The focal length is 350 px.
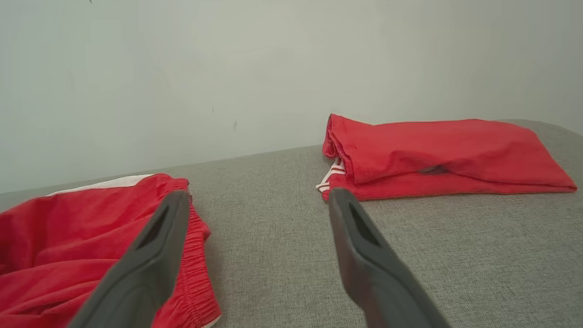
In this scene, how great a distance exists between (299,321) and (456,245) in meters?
0.12

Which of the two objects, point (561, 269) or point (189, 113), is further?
point (189, 113)

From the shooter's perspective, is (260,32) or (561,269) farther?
(260,32)

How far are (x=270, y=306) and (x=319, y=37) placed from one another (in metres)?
0.38

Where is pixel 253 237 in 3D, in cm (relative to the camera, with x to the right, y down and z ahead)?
(-2.9, 5.4, 26.0)

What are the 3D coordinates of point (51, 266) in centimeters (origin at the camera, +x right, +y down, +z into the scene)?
(-16.4, 7.0, 22.9)

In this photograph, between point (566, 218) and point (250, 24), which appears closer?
point (566, 218)

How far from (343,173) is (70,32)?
41.2 cm

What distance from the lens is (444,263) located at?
0.23m

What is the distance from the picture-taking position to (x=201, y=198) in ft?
1.04

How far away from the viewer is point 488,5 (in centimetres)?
49.4

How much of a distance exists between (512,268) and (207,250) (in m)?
0.20

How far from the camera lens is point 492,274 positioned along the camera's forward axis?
0.22 m

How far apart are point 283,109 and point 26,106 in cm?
37.4

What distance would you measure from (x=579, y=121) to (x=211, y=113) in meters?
0.56

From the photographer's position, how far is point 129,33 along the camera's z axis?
1.499 feet

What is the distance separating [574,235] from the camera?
0.816ft

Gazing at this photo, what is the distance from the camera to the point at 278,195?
30.7 cm

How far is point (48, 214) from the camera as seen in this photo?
294 mm

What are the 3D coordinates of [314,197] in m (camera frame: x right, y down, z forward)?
(0.018, 0.029, 0.300)

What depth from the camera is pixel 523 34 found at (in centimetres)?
51.1
